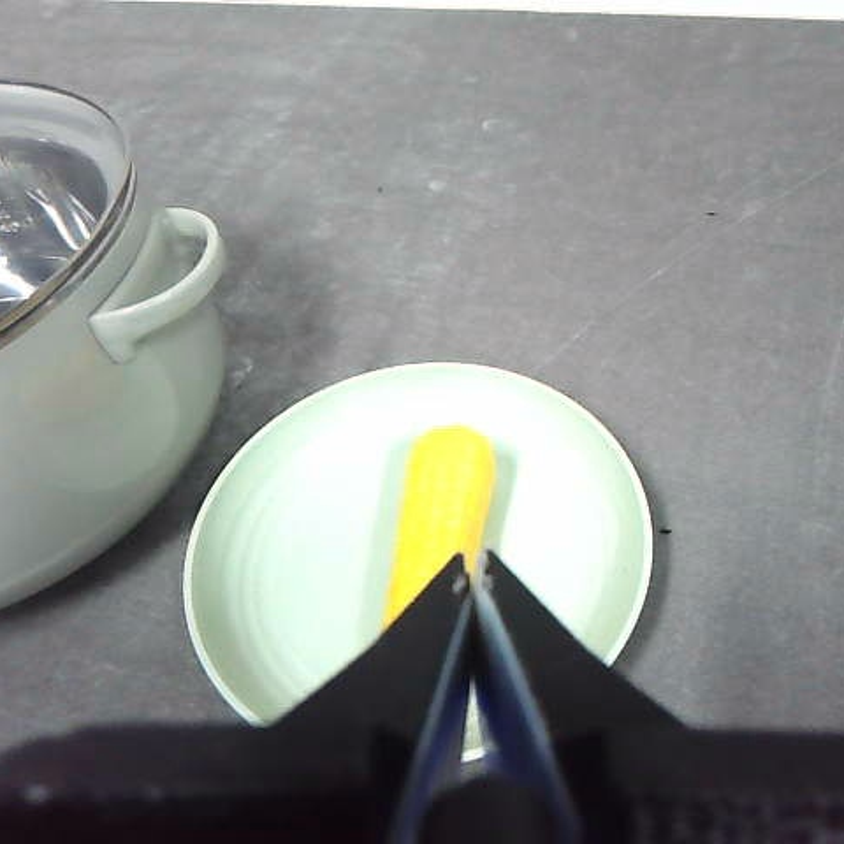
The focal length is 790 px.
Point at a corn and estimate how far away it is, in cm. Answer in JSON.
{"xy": [440, 502], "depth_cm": 33.5}
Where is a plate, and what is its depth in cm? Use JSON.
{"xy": [287, 547], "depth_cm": 36.8}
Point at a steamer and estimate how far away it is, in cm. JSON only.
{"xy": [58, 424], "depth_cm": 30.4}
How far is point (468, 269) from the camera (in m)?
0.50
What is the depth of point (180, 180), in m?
0.59
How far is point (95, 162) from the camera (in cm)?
37.2
